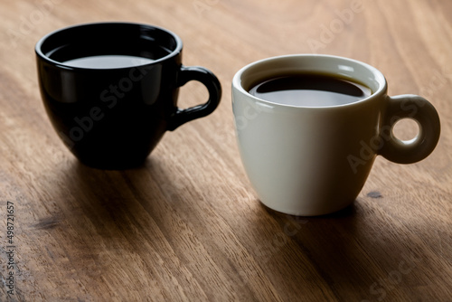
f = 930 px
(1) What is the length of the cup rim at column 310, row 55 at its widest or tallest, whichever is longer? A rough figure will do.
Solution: approximately 6 centimeters
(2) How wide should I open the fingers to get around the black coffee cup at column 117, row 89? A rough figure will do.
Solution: approximately 7 centimeters
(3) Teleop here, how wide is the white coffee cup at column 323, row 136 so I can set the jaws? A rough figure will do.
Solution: approximately 7 centimeters
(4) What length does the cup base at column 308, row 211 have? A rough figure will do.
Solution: approximately 4 centimeters
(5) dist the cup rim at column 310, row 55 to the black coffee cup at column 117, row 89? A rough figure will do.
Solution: approximately 9 centimeters
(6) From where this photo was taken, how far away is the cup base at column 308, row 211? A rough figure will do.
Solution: approximately 40 centimeters
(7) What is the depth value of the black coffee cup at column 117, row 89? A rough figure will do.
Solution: approximately 40 centimeters
